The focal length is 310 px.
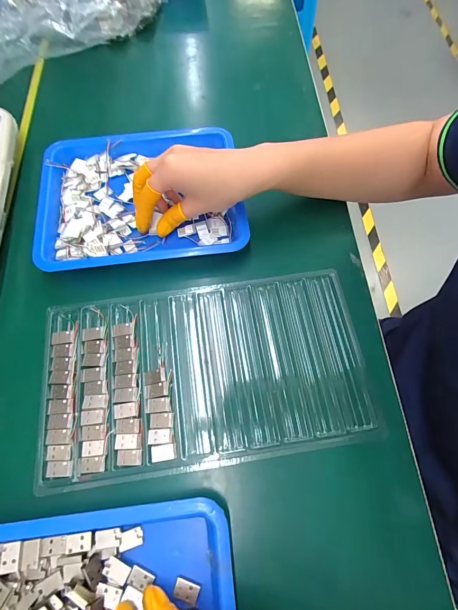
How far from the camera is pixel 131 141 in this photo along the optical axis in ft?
1.20

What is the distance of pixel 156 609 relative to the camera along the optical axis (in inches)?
8.04

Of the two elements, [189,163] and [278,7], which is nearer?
[189,163]

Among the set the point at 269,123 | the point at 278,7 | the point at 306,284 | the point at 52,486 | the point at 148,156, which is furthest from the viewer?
the point at 269,123

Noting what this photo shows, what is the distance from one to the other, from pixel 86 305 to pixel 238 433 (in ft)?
0.62

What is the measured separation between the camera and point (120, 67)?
50.8 cm

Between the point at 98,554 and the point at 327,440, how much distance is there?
0.642 feet

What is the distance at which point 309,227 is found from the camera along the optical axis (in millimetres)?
368

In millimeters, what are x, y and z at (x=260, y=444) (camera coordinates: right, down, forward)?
(27, 118, 263)

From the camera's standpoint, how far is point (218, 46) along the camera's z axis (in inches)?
20.26

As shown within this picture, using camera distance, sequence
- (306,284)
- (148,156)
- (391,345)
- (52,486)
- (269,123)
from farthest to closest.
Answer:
(269,123) → (391,345) → (148,156) → (306,284) → (52,486)

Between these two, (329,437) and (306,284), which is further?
(306,284)

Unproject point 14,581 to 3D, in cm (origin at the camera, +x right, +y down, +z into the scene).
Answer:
(-14.8, 19.0, 21.5)

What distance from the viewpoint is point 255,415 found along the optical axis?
0.28 metres

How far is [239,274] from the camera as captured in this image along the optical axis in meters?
0.37

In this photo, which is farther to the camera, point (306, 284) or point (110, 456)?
point (306, 284)

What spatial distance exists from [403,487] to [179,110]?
700 mm

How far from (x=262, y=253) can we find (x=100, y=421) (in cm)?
24.4

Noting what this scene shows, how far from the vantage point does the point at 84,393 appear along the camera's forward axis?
10.80 inches

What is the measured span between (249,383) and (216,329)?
6.1 centimetres

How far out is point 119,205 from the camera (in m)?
0.35

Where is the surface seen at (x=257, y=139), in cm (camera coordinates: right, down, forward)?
(6.5, -38.2, 72.2)

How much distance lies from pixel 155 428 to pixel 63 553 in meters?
0.10
